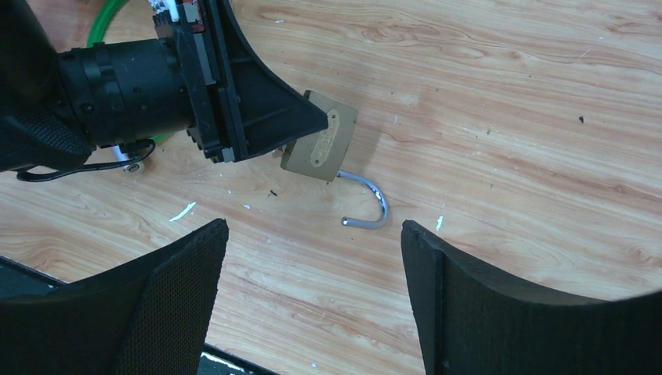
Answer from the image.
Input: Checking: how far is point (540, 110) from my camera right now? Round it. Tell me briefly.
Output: Close to 0.33 meters.
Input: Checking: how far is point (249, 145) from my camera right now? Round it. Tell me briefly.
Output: Close to 0.23 meters.
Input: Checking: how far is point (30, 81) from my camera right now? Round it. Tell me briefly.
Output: Close to 0.15 meters.
